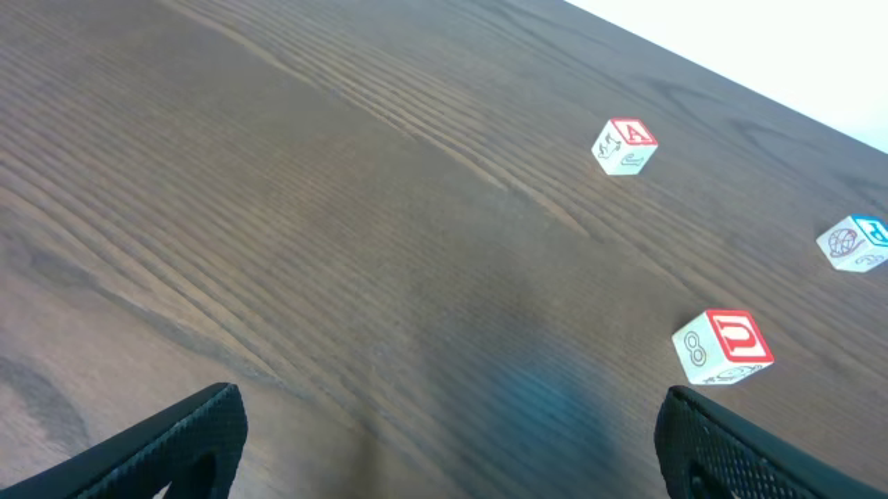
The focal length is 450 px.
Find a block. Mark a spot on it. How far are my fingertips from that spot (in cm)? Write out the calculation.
Where the fingertips would meet: at (443, 409), depth ≈ 9.5 cm
Block: at (719, 344), depth ≈ 23.0 cm
Ahead = object depth - fingertip depth = 23.0 - 9.5 = 13.5 cm
Right of the fingertips ≈ 14.1 cm
Down from the fingertips ≈ 1.5 cm
Straight-line distance = √(ahead² + right² + down²) = √(13.5² + 14.1² + 1.5²) = 19.6 cm
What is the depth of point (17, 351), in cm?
18.0
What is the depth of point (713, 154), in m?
0.396
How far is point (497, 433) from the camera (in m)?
0.204
